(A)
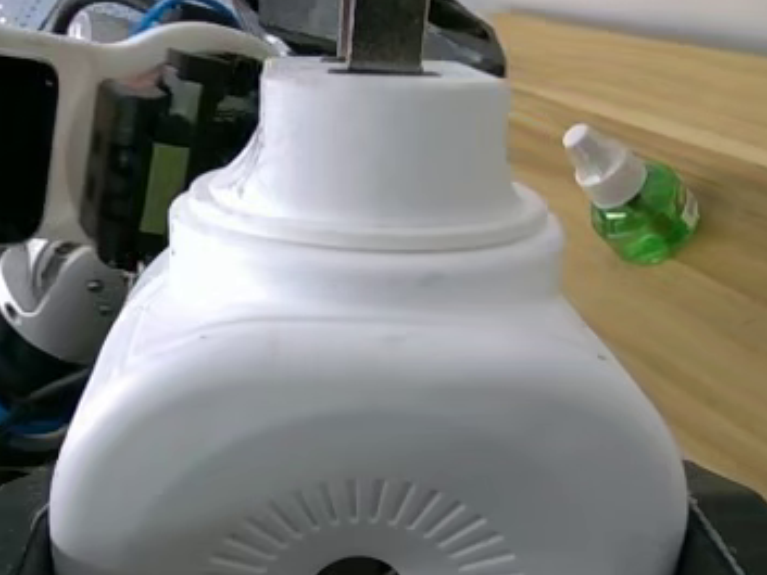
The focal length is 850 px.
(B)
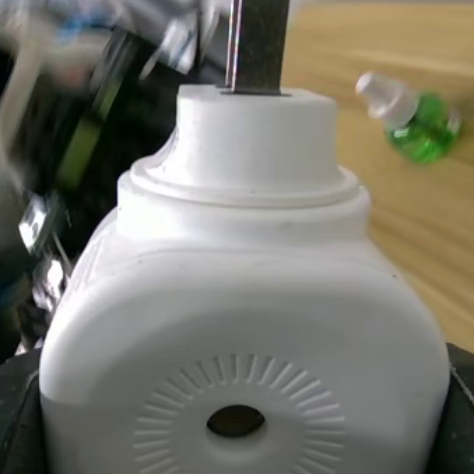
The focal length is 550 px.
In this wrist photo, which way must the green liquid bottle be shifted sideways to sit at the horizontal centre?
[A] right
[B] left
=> B
